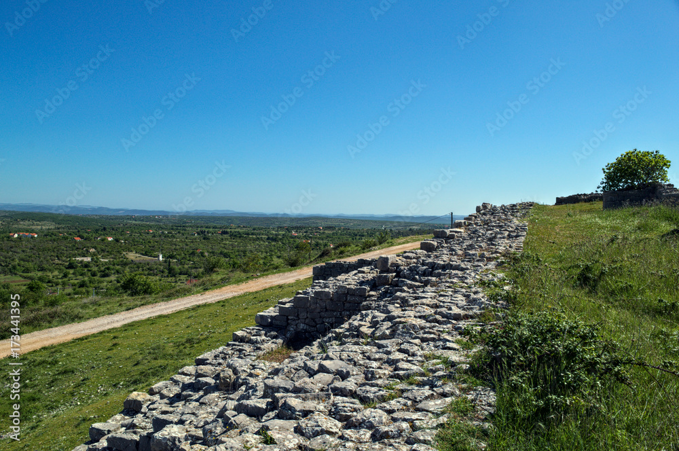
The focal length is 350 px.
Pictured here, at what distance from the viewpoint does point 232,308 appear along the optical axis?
1877 cm

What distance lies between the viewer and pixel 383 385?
3609 mm

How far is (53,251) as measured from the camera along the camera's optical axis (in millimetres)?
63625

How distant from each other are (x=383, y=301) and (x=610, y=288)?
393 centimetres

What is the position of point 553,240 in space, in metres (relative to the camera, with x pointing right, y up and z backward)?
(6.51, -0.47, -10.59)

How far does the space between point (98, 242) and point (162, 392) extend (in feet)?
277

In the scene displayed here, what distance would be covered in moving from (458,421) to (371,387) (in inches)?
43.2

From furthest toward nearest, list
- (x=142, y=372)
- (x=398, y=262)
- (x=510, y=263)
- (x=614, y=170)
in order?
(x=614, y=170)
(x=142, y=372)
(x=398, y=262)
(x=510, y=263)

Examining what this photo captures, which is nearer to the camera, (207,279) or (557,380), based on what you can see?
(557,380)

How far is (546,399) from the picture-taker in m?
2.62

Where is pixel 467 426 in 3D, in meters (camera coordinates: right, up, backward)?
(0.97, -1.53, -2.64)

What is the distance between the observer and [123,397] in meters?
9.38

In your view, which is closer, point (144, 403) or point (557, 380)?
point (557, 380)

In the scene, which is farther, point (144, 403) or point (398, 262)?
point (398, 262)

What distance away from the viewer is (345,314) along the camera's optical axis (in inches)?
329

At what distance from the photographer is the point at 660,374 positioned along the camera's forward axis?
9.85ft

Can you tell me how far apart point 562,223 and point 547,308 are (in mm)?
12852

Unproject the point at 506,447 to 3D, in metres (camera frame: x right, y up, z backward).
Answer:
(1.14, -1.51, -2.37)

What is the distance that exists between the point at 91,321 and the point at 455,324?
24.0 m

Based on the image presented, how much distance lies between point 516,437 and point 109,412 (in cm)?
942

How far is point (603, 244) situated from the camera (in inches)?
340

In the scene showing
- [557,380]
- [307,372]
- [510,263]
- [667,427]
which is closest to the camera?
[667,427]

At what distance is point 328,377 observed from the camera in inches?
162
